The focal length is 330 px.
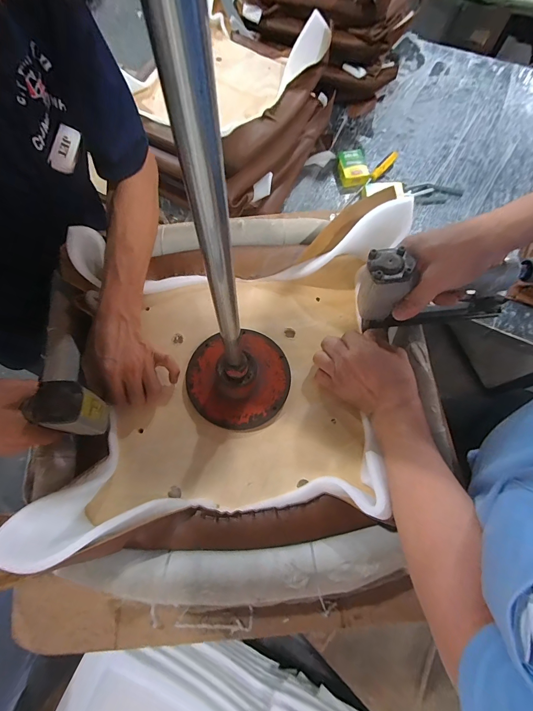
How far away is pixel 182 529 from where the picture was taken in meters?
0.40

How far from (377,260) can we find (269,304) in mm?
178

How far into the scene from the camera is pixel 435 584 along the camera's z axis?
11.18 inches

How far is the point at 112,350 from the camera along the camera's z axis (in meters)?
0.41

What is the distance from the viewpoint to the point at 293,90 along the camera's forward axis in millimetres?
904

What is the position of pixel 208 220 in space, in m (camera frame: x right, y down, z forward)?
(-0.032, -0.072, 0.178)

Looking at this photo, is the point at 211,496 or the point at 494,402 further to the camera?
the point at 494,402

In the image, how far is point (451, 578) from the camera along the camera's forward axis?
0.917ft

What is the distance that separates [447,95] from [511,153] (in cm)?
31.5

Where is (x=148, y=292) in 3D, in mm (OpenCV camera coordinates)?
(-191, -98, 515)

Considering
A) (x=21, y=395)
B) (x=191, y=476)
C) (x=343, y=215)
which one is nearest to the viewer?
(x=21, y=395)

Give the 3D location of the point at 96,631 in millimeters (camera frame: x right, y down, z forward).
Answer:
(-219, 355, 387)

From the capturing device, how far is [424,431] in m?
0.39

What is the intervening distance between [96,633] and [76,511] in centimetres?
16.7

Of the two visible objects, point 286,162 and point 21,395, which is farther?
point 286,162

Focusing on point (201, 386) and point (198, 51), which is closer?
point (198, 51)

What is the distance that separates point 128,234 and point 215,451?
0.32 m

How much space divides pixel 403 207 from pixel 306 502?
0.42 meters

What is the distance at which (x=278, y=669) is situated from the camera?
1.02 m

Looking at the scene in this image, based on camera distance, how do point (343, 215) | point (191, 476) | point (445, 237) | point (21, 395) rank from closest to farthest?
point (21, 395)
point (445, 237)
point (191, 476)
point (343, 215)

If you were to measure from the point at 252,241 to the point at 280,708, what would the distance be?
3.813 ft

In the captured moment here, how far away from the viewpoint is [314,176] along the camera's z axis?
109.8 centimetres

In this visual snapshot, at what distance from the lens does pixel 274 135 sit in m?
0.89
